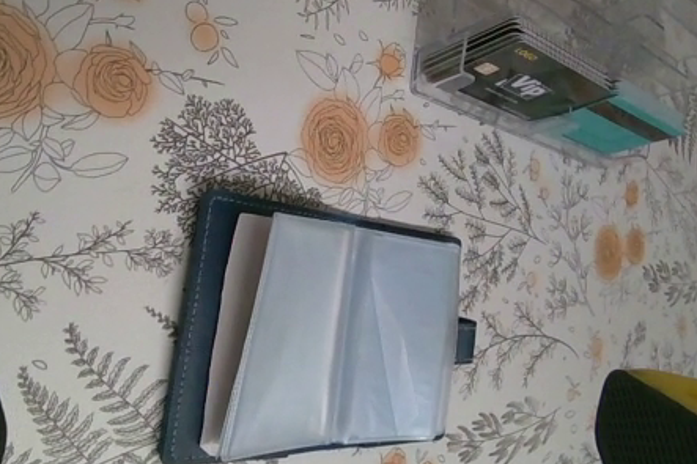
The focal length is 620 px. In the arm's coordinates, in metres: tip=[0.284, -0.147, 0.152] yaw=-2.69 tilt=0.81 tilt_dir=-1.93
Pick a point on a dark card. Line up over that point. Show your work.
Dark card: at (518, 82)
Spot straight below the gripper: (44, 306)
Error right in the picture ~ 0.221 m
Error up in the picture ~ 0.096 m
Picture right, in the arm's axes = (cos(yaw), sin(yaw)) = (cos(-2.69), sin(-2.69)) = (-0.900, -0.436)
Picture up, in the arm's axes = (-sin(yaw), cos(yaw)) = (0.436, -0.900)
Move = error right * picture right + error up * picture up = 0.221 * (-0.900, -0.436) + 0.096 * (0.436, -0.900) = (-0.157, -0.183) m
New position = tip + move = (0.284, -0.147) + (-0.157, -0.183) = (0.127, -0.330) m
Distance to move = sqrt((-0.157)**2 + (-0.183)**2) = 0.241 m
Lined up before the move (within 0.02 m)? 0.241 >= 0.02, so no
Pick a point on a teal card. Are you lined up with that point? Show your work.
Teal card: at (628, 125)
Spot straight below the gripper: (44, 306)
Error right in the picture ~ 0.321 m
Error up in the picture ~ 0.081 m
Picture right, in the arm's axes = (cos(yaw), sin(yaw)) = (cos(-2.69), sin(-2.69)) = (-0.900, -0.436)
Picture up, in the arm's axes = (-sin(yaw), cos(yaw)) = (0.436, -0.900)
Move = error right * picture right + error up * picture up = 0.321 * (-0.900, -0.436) + 0.081 * (0.436, -0.900) = (-0.254, -0.213) m
New position = tip + move = (0.284, -0.147) + (-0.254, -0.213) = (0.030, -0.360) m
Distance to move = sqrt((-0.254)**2 + (-0.213)**2) = 0.331 m
Lined up (within 0.02 m)? 0.331 >= 0.02, so no
